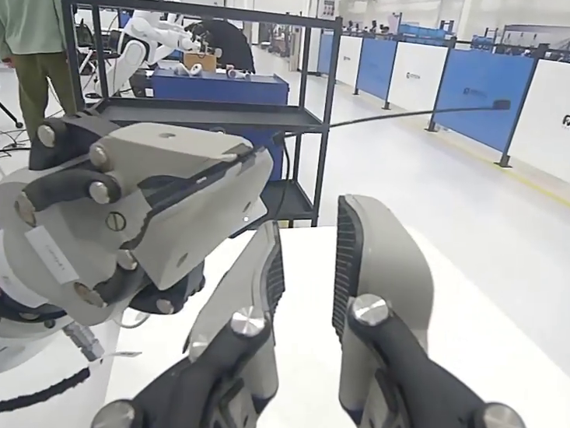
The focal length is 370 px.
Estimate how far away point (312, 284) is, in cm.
65.5
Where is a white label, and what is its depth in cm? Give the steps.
Location: (54, 260)
Edge pixels: (32, 228), (71, 282)
Span in pixels = √((71 - 32)² + (282 - 228)²) = 67 px
Real span ≈ 2.7 cm
Distance from the camera = focal length × real span / span in pixels = 370 × 2.7 / 67 = 14.9 cm
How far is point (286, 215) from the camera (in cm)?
137.7
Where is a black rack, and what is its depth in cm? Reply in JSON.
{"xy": [286, 200], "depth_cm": 146.1}
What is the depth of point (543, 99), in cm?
336.2
